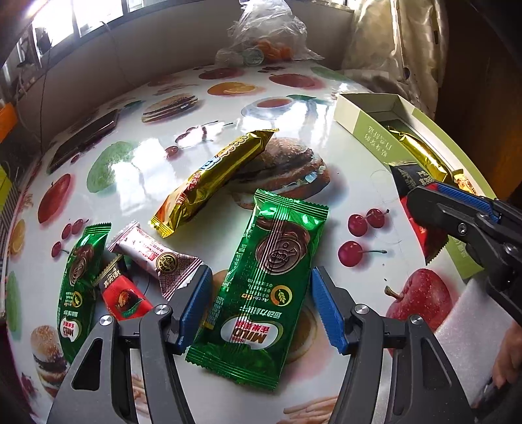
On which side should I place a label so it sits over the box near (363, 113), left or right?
right
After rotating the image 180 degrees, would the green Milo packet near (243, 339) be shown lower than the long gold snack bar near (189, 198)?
no
